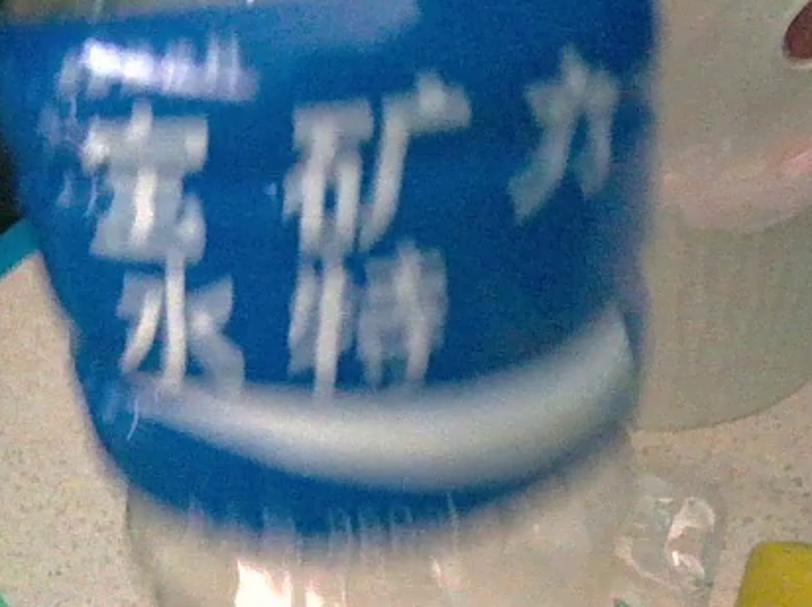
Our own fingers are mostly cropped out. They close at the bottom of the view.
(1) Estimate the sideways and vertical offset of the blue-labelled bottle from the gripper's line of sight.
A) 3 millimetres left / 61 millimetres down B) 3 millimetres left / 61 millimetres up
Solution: B) 3 millimetres left / 61 millimetres up
